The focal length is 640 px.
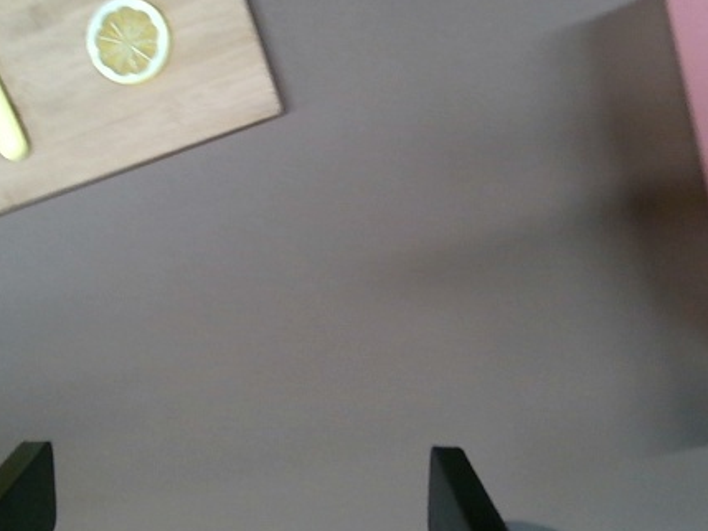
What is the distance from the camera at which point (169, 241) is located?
1.572 ft

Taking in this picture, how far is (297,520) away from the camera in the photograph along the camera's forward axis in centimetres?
54.5

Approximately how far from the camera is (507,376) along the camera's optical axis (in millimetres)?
509

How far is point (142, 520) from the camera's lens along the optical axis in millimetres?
547

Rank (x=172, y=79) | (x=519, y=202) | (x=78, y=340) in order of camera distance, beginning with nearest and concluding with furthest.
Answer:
(x=172, y=79) < (x=519, y=202) < (x=78, y=340)

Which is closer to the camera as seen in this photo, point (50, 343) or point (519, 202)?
point (519, 202)

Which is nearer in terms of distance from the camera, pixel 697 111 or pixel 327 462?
pixel 697 111

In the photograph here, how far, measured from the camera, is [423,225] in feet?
1.56

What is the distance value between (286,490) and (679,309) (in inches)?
13.19

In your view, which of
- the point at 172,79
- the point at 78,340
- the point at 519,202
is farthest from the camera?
the point at 78,340

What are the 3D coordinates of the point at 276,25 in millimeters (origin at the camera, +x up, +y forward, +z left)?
(169, 437, 55)

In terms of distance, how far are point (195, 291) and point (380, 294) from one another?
5.61 inches

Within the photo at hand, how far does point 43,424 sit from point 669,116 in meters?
0.54

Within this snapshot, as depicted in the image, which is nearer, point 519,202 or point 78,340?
point 519,202

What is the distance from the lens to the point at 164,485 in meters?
0.54

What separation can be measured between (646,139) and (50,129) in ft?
1.39

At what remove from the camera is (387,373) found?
50.9cm

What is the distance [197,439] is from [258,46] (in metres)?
0.32

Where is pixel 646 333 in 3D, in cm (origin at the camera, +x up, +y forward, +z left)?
(-5.0, 49.9, -21.5)

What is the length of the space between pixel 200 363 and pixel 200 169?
0.16 metres

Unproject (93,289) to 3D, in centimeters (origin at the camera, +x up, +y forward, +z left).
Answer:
(-1.9, 49.0, 20.7)

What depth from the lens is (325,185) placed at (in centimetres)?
46.8

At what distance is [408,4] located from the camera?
0.43 m
